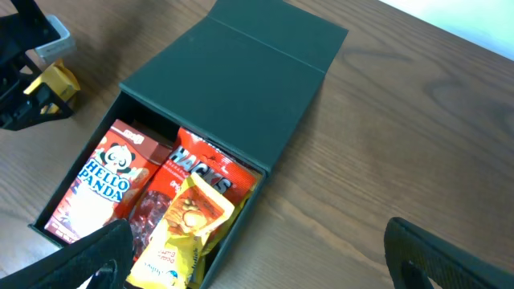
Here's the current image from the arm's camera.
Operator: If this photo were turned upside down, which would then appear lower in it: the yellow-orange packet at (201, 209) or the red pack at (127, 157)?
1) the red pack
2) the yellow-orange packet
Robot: 1)
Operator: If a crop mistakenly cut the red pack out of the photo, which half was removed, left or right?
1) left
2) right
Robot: 1)
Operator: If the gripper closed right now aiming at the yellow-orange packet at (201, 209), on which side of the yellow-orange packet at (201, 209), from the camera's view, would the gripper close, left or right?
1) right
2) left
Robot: 1)
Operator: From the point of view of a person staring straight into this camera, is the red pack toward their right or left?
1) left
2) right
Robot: 2)
